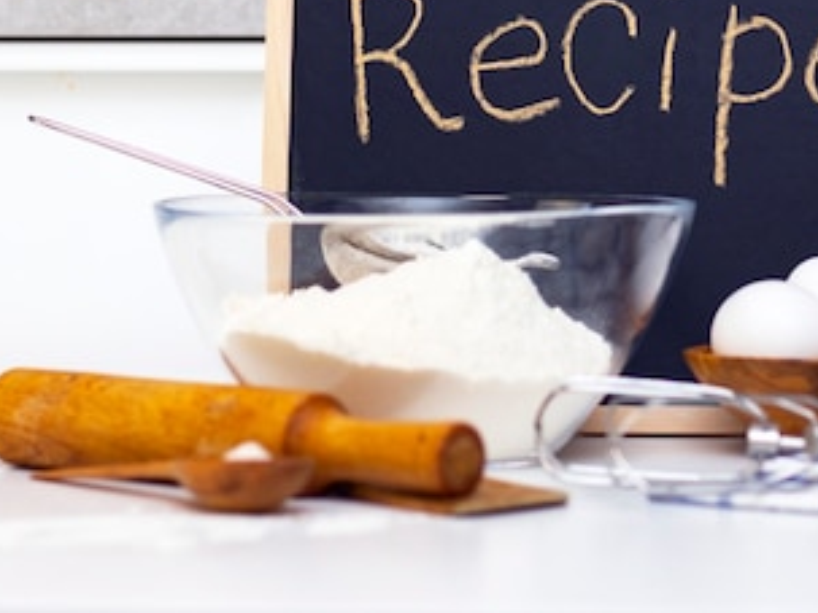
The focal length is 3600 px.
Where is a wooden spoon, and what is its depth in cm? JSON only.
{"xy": [209, 479], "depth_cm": 119.0}
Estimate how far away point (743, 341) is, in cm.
135.3
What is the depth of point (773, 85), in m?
1.52
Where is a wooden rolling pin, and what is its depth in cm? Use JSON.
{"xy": [179, 425], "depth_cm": 124.4}
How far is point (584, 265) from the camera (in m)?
1.31
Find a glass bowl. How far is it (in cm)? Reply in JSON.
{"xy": [430, 298], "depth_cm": 128.1}
